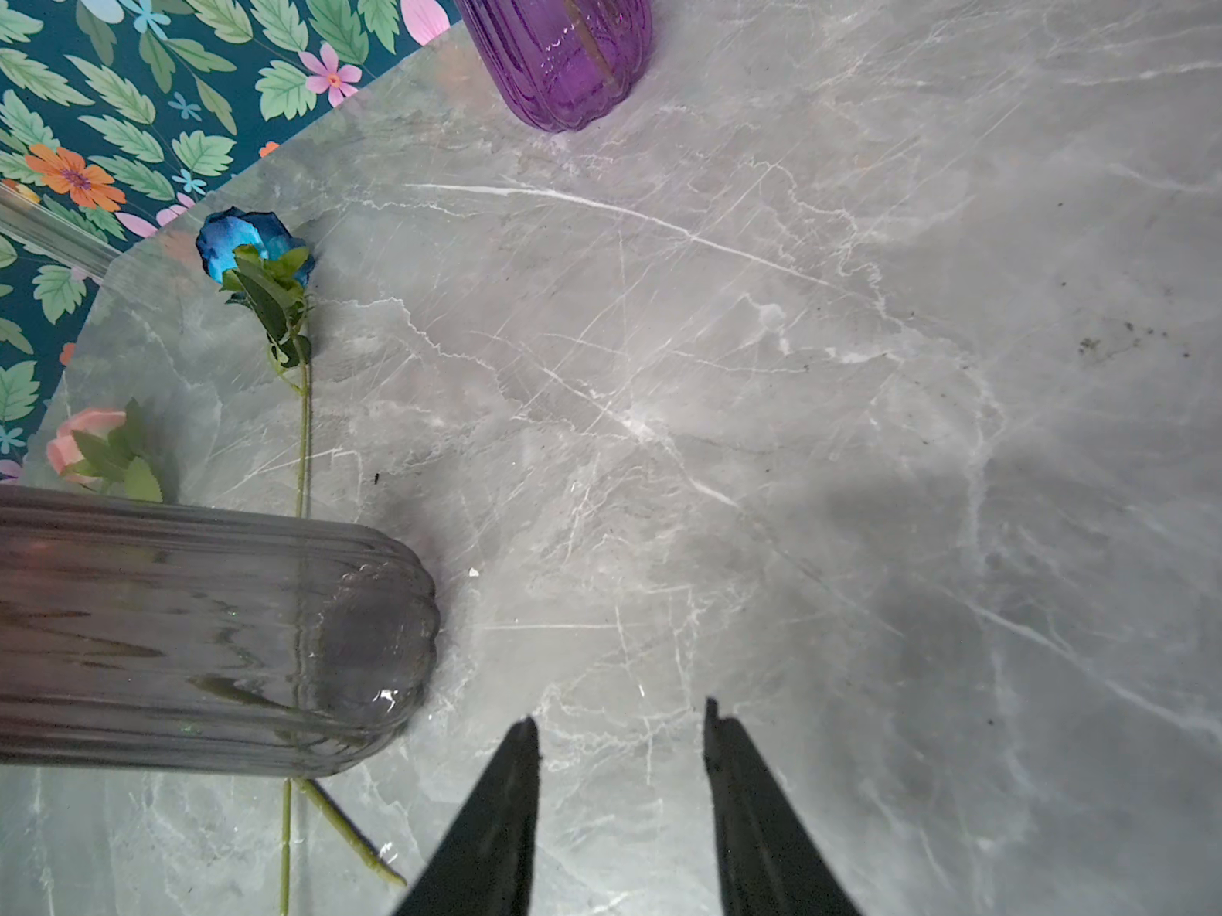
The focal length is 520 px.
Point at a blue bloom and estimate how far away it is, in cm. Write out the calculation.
Pixel: (233, 229)
Edges: (200, 254), (281, 222)
Size in pixels = √((281 - 200)² + (254 - 222)²) = 87 px
Physical size ≈ 6.3 cm
Distance from the camera = focal length × physical size / size in pixels = 520 × 6.3 / 87 = 37.7 cm
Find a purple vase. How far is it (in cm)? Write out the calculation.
Pixel: (563, 49)
Edges: (486, 65), (645, 65)
Size in pixels = 645 - 486 = 159 px
Physical size ≈ 9.7 cm
Distance from the camera = focal length × physical size / size in pixels = 520 × 9.7 / 159 = 31.7 cm
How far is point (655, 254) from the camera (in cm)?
27.0
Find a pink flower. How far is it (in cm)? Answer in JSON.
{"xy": [331, 79], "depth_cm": 54.4}
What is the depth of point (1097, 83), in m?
0.200
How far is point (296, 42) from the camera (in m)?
0.516
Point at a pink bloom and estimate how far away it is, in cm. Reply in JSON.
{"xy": [93, 420], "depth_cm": 43.4}
